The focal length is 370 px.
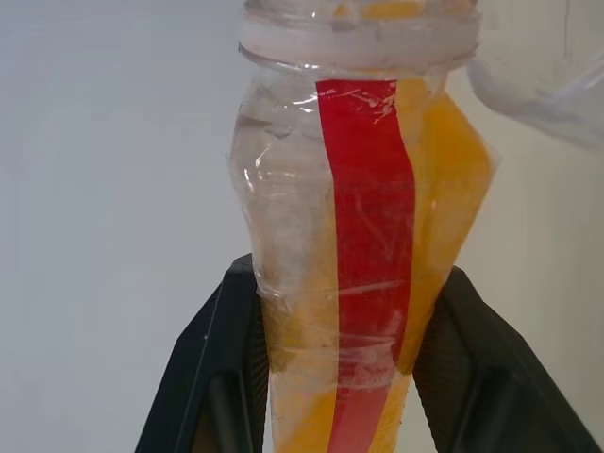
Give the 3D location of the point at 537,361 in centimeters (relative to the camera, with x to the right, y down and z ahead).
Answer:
(4.1, 2.3, 6.5)

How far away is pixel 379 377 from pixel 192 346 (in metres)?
0.037

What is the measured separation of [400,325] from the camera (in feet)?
0.221

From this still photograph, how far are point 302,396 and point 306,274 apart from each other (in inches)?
1.30

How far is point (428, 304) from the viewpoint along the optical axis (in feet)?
0.220

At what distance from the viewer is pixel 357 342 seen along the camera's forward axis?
2.72 inches

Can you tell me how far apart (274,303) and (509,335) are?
0.042 meters

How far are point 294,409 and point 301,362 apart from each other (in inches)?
0.56

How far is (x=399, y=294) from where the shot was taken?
6.4cm

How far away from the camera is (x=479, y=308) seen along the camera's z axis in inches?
2.63

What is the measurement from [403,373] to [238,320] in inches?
1.42

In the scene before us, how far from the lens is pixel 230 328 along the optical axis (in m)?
0.065

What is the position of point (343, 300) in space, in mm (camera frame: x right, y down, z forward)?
(7, 12, 64)

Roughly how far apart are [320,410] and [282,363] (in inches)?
0.52

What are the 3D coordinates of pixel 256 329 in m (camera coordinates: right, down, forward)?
(-0.009, 0.018, 0.068)

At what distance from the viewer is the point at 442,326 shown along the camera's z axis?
6.6cm

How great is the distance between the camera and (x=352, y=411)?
0.078 metres

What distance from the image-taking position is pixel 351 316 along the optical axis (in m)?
0.066
